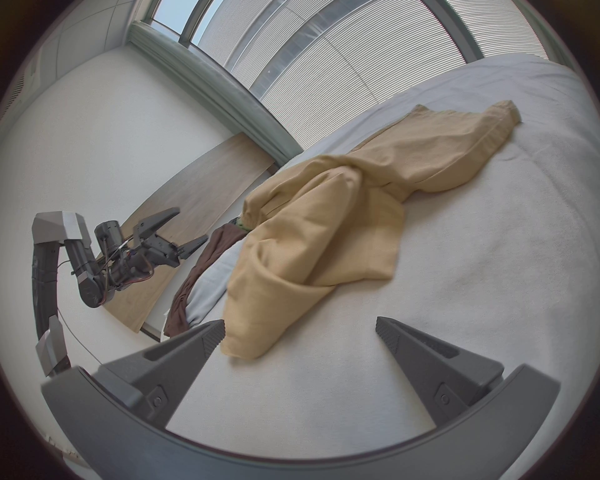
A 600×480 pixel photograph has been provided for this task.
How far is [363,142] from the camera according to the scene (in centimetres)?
30.0

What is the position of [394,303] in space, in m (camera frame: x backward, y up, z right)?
(-0.083, -0.037, 0.056)

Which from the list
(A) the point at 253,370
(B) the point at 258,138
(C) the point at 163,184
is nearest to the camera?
(A) the point at 253,370

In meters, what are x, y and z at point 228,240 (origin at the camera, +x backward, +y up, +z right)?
(-0.430, 0.001, -0.198)

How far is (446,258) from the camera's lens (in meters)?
0.074

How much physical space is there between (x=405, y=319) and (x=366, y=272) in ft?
0.137

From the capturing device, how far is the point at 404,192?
11.6cm

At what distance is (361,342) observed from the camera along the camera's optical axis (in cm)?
8.1

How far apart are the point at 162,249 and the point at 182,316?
19.9 centimetres

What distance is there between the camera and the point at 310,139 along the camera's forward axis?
1.160m

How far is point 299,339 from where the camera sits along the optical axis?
0.111 metres

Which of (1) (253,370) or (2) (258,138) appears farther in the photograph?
(2) (258,138)

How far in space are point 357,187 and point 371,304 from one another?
0.087 metres

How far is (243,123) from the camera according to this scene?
41.82 inches

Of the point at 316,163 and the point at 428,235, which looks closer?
the point at 428,235

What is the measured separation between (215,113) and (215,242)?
4.193ft

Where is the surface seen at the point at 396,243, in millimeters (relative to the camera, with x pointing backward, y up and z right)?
(-108, -2, 72)

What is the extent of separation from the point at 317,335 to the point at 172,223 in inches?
38.28

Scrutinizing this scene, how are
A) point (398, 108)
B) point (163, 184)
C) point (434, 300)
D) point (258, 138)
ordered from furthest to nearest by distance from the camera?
point (258, 138) → point (163, 184) → point (398, 108) → point (434, 300)

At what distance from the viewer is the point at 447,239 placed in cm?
7.9

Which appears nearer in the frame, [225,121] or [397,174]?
[397,174]

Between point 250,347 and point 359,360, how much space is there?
0.092 m

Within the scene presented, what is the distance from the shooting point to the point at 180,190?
80.4cm
